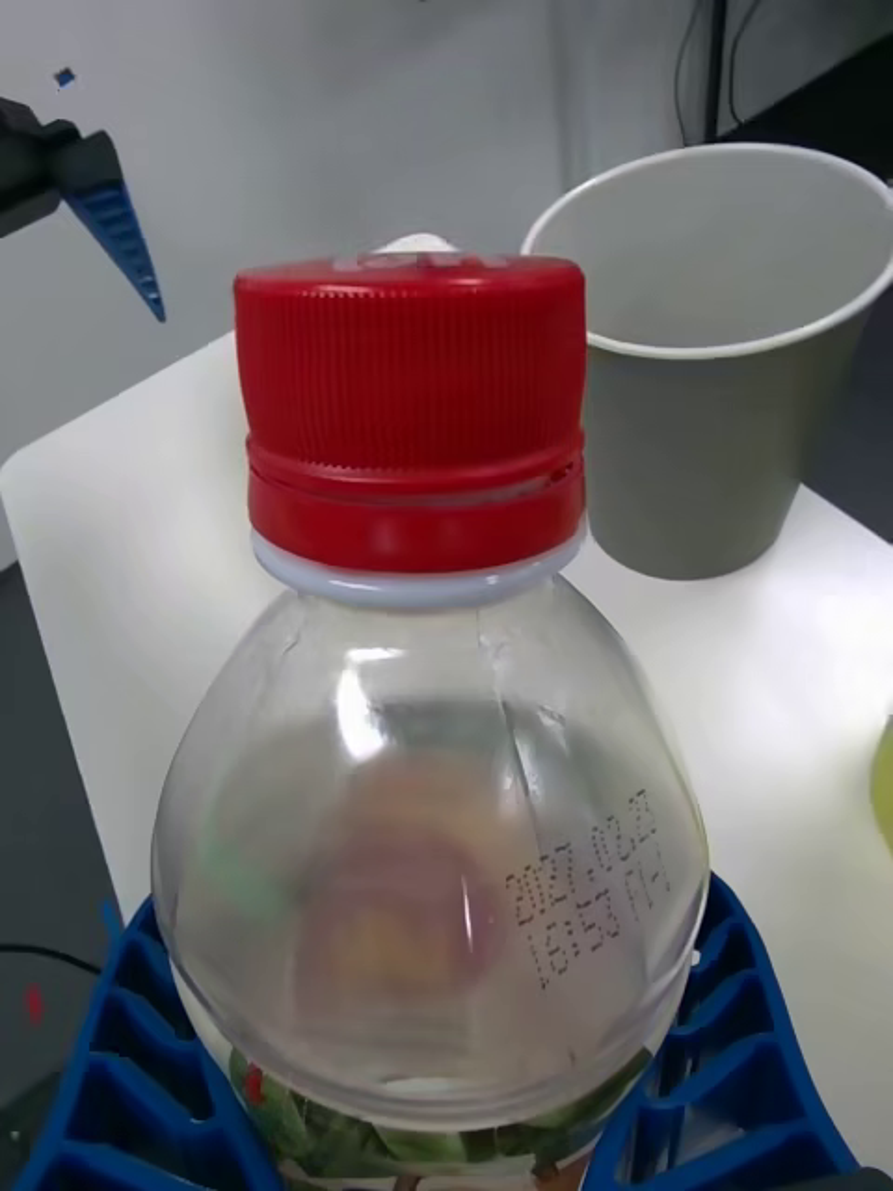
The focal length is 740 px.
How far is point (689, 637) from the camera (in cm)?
53.0
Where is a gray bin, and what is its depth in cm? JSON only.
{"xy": [717, 354], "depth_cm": 36.0}
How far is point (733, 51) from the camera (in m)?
2.166
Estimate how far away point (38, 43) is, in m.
1.272
